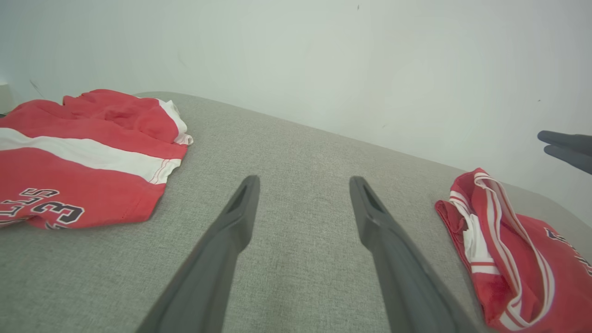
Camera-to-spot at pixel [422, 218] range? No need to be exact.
281 millimetres
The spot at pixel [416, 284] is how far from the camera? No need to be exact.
60 millimetres
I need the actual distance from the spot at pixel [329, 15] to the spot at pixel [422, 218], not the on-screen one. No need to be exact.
494 millimetres
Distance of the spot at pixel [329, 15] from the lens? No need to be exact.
511 millimetres
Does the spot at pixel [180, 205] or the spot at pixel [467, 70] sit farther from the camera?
the spot at pixel [467, 70]
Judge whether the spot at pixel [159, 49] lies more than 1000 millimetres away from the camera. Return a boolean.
false
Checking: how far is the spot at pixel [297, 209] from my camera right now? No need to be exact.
240 millimetres
